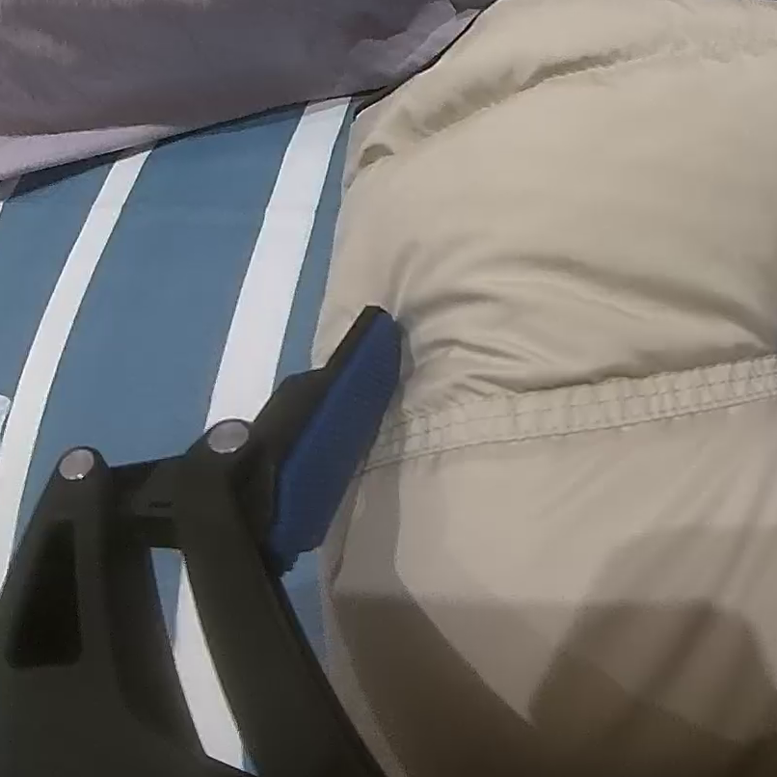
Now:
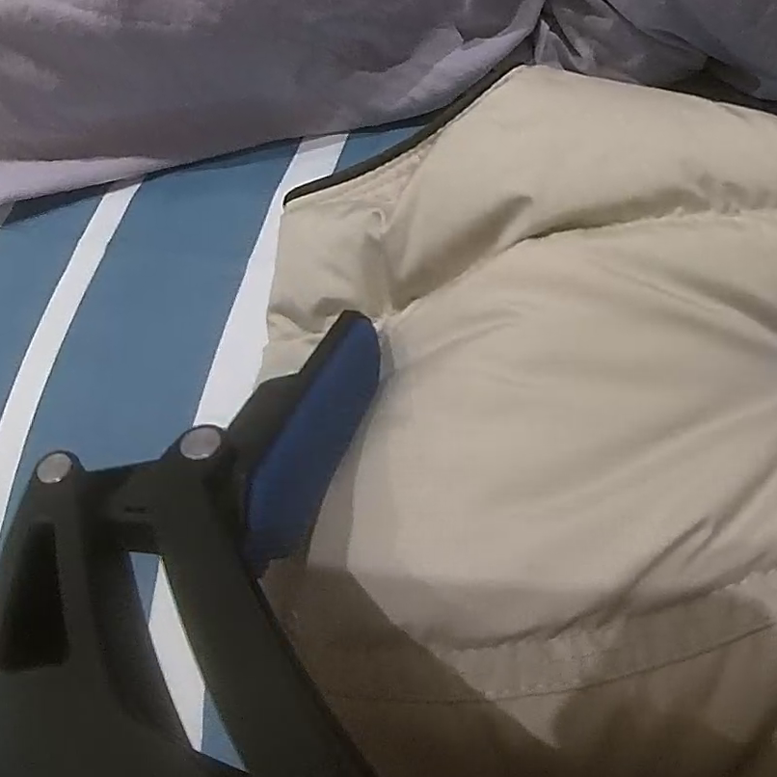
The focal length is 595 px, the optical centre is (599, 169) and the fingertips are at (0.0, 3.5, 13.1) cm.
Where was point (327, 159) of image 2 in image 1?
[331, 121]
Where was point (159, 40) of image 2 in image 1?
[181, 12]
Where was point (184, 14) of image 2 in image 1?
out of view
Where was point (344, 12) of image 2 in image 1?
out of view
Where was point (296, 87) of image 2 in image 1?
[306, 55]
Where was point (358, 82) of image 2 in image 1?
[362, 49]
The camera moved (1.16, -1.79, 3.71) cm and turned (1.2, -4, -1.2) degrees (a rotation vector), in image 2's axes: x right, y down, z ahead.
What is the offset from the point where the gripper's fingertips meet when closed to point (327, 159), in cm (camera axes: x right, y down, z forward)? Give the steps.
Match in image 1: (331, 121)
Lens distortion: large, but it mostly cancels out here
Without the rotation = (331, 121) rotated by (-1.2, 4, 1.2) degrees = (381, 130)
Disparity in x = 381 - 327 = 54 px
Pixels from centre = 381 - 599 = -218 px
Depth = (focal length * move right - pixels from centre * move ahead) / disparity = (595 * 1.16 - (-218) * 3.71) / 54 = (690.2 - (-808.78)) / 54 = 1498.98 / 54 = 27.8 cm
Right of the camera ~ -13.7 cm
Down from the camera ~ -0.5 cm
From the fingertips = (right, down, depth) - fingertips = (-13.7, -0.5, 27.8) - (0.0, 3.5, 13.1) = (-13.7, -4.0, 14.7) cm
Is that point where the fingertips would close? no
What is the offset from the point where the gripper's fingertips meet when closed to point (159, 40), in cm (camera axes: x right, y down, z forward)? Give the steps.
Match in image 1: (181, 12)
Lens distortion: too large to triangulate
Estimated depth ~ 21.2 cm
Right of the camera ~ -20.0 cm
Down from the camera ~ -5.9 cm
From the fingertips = (right, down, depth) - fingertips = (-20.0, -5.9, 21.2) - (0.0, 3.5, 13.1) = (-20.0, -9.4, 8.1) cm
Is that point where the fingertips would close? no
